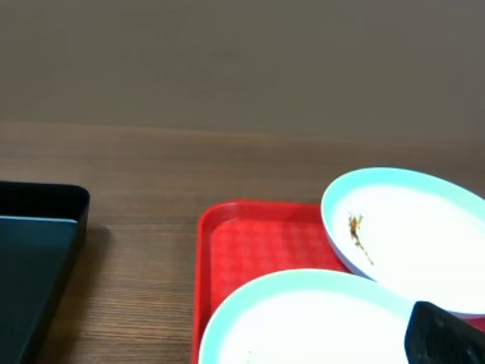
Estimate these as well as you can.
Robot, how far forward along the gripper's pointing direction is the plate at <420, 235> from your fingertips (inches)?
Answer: 10.5 inches.
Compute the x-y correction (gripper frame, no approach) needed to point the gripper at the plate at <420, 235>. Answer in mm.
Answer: Right: 215 millimetres; down: 155 millimetres.
